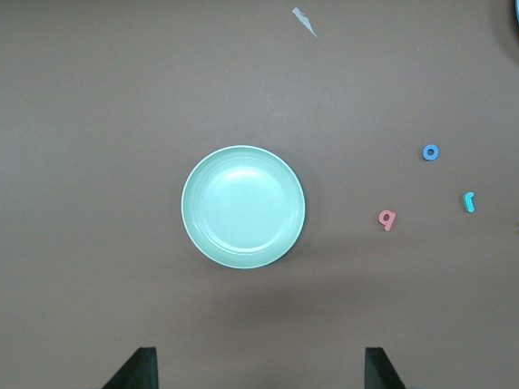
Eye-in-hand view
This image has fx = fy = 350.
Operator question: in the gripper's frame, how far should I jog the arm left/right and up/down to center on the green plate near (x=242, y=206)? 2.3 inches to the left; 2.0 inches up.
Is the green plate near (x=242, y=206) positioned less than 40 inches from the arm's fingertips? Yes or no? Yes.
